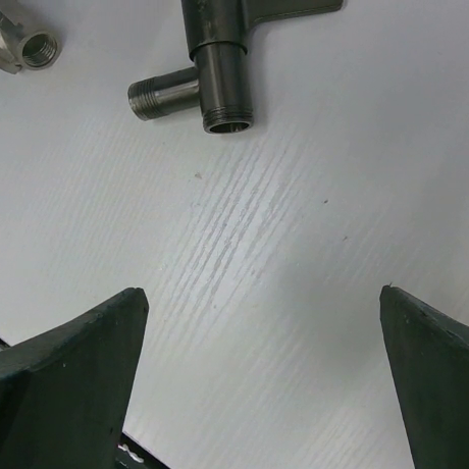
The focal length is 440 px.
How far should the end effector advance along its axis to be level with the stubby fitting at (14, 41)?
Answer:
16 cm
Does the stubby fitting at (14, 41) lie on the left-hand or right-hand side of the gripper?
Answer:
Left
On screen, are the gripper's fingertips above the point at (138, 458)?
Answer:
Yes
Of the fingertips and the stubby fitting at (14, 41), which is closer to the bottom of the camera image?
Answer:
The fingertips
